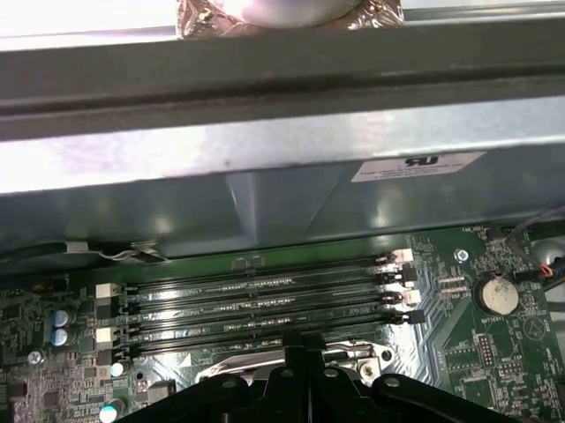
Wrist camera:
which nearer pixel x=297, y=366 vs pixel x=450, y=372 ... pixel x=297, y=366
which nearer pixel x=468, y=402 vs pixel x=254, y=45 ... pixel x=254, y=45
pixel x=297, y=307 distance from viewpoint (m) ... 0.19
viewer distance to pixel x=435, y=353 (m) ... 0.19
pixel x=297, y=307–pixel x=435, y=353 distance (m) ... 0.08
distance camera to pixel x=357, y=312 (m) ... 0.19
